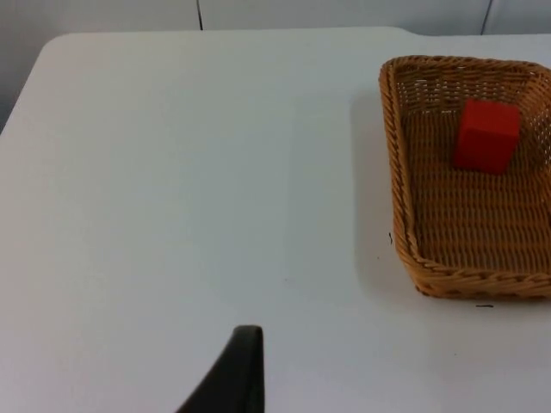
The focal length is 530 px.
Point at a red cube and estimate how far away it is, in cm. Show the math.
Position in the image: (491, 124)
Opposite edges: (481, 170), (495, 102)
Size in pixels = sqrt((495 - 481)**2 + (170 - 102)**2) = 69 px
Physical size ~ 6.7 cm
Depth = focal length * physical size / size in pixels = 530 * 6.7 / 69 = 51.5 cm
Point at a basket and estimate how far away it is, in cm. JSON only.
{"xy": [473, 230], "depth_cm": 48.9}
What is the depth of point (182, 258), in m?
0.489
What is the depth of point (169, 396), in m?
0.405
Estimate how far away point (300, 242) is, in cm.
49.8
